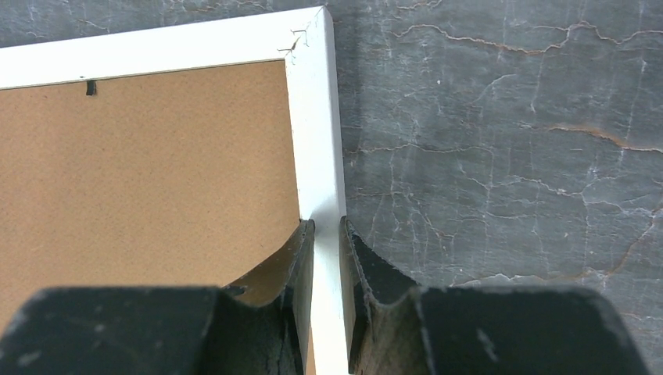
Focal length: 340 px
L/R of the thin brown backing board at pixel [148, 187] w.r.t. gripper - Left.
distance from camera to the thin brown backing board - 6.6 inches.
